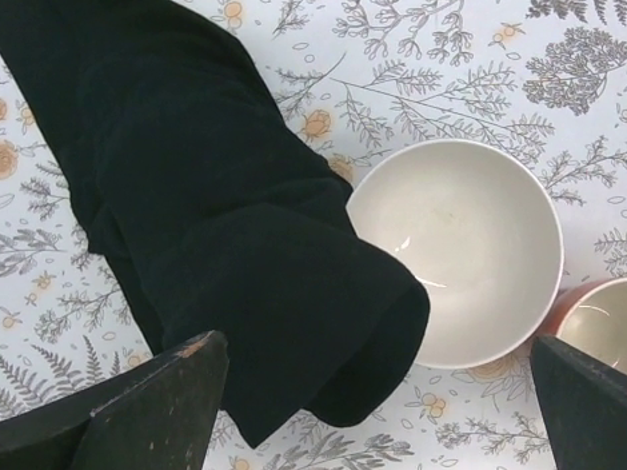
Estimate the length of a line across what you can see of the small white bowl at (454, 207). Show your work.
Physical size ≈ 11.5 cm
Opposite edges: (420, 145), (514, 347)
Apparent size = √((514 - 420)² + (347 - 145)²) = 223 px
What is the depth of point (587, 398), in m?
0.110
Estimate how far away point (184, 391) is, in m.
0.121
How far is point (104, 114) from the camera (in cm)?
33.6
